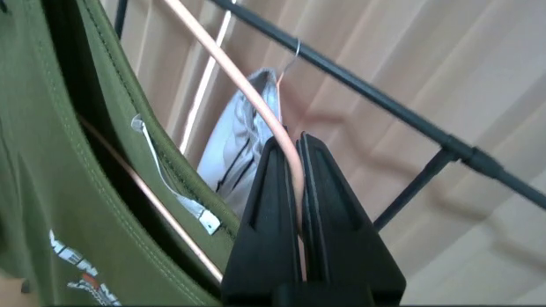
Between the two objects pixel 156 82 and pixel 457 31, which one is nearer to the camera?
pixel 457 31

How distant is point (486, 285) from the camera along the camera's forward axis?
2.312ft

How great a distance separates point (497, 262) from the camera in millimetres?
670

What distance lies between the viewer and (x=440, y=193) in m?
0.643

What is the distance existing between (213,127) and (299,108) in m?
0.275

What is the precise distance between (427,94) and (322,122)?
0.228m

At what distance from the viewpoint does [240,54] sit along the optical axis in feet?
2.248

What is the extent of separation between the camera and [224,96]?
77.1cm

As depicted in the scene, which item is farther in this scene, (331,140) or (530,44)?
(331,140)

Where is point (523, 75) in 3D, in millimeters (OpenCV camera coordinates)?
(448, -140, 500)

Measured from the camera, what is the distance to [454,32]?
20.20 inches

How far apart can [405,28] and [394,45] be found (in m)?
0.034

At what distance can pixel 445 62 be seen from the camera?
537mm

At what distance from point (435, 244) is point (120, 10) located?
3.383 feet

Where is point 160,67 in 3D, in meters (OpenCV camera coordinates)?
(-0.312, -0.240, 0.790)

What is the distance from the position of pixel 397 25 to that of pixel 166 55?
569mm

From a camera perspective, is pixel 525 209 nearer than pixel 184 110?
Yes

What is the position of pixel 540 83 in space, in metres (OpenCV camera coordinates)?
(0.474, -0.125, 0.496)

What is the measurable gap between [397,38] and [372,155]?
25.8cm

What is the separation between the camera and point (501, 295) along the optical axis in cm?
70.2

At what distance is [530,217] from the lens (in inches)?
23.65
